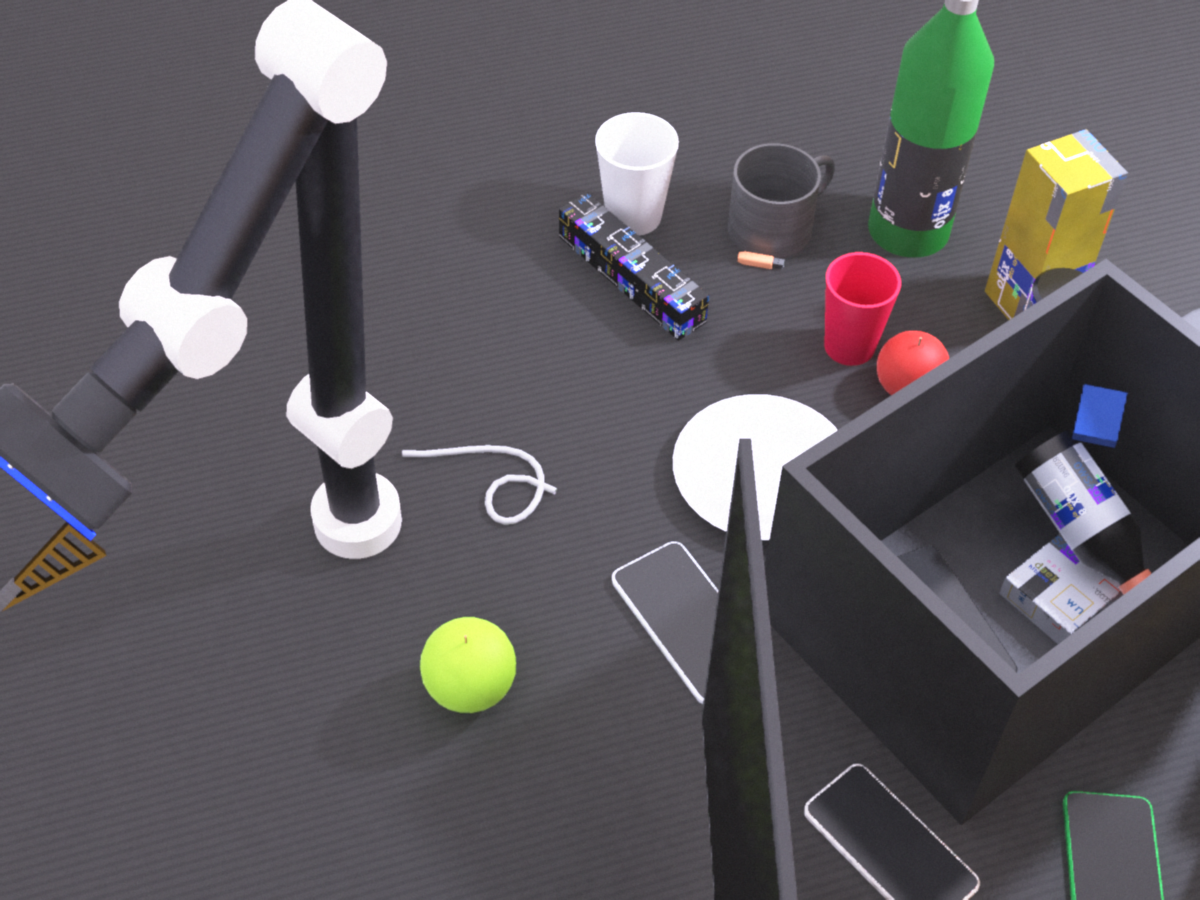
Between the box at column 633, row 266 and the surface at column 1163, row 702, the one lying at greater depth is the box at column 633, row 266.
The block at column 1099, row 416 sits 1.46 meters from the camera.
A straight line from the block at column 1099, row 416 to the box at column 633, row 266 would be 0.49 meters long.
